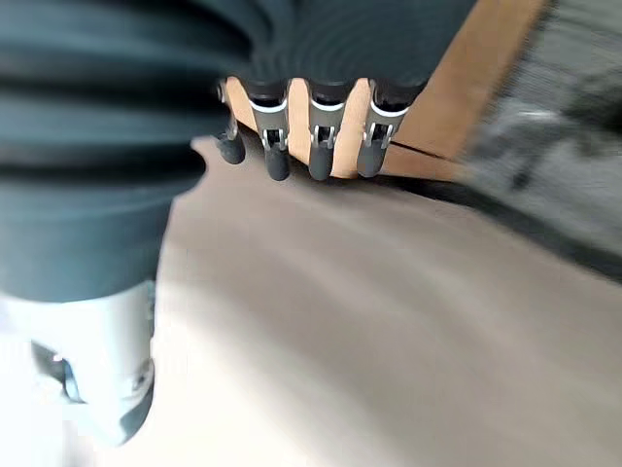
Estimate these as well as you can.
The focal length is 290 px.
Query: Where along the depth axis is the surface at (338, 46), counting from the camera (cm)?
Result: Maybe 6.1 cm.
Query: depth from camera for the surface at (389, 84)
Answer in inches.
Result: The depth is 3.6 in.
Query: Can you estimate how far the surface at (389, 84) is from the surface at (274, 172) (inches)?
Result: Around 3.6 in.
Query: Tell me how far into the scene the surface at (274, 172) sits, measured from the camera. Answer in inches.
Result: Maybe 6.7 in.
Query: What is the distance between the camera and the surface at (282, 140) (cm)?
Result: Depth: 15.0 cm.
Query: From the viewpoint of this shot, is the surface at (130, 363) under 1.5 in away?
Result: Nope.
